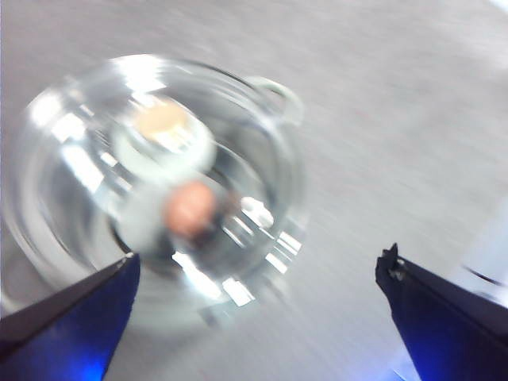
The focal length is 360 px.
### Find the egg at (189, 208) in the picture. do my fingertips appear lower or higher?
Lower

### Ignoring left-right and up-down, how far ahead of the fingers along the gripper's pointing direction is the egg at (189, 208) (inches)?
Around 7 in

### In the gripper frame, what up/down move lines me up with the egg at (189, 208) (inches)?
2 in down

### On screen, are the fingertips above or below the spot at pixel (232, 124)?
Below

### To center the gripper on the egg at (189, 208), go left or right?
Left

